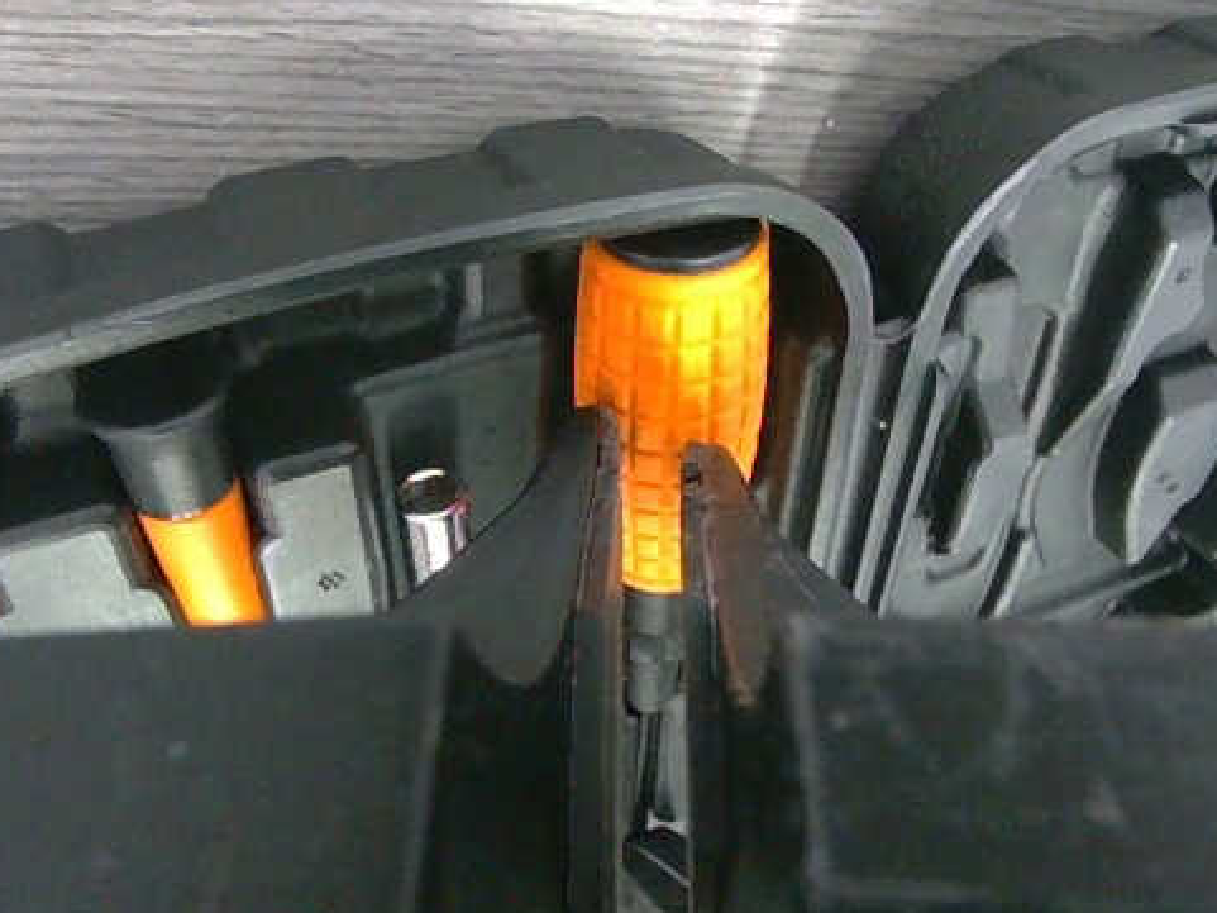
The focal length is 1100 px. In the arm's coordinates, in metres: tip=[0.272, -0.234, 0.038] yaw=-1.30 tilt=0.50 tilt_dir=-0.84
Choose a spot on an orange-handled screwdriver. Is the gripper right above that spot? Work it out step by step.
Orange-handled screwdriver: pixel (674, 345)
Spot straight below the gripper: (571, 329)
Gap right in the image ~ 0.001 m
Gap up in the image ~ 0.020 m
Image right, in the arm's axes = (cos(yaw), sin(yaw)) = (cos(-1.30), sin(-1.30)) = (0.267, -0.964)
Image up, in the arm's axes = (-sin(yaw), cos(yaw)) = (0.964, 0.267)
Move = gap right * image right + gap up * image up = 0.001 * (0.267, -0.964) + 0.020 * (0.964, 0.267) = (0.020, 0.004) m
Target = tip + move = (0.272, -0.234) + (0.020, 0.004) = (0.292, -0.230) m
Distance to move = sqrt(0.020**2 + 0.004**2) = 0.02040 m
Lined up (within 0.02 m)? 0.02040 >= 0.02, so no
